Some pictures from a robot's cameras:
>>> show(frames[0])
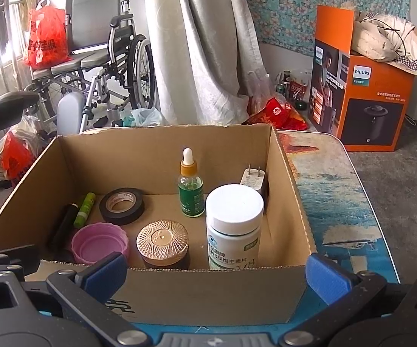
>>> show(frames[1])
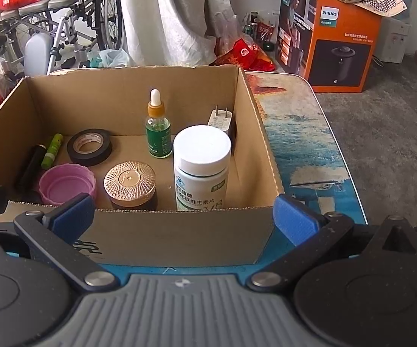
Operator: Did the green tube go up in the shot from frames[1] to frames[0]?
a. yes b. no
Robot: b
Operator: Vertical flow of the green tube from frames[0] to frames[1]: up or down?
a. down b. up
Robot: b
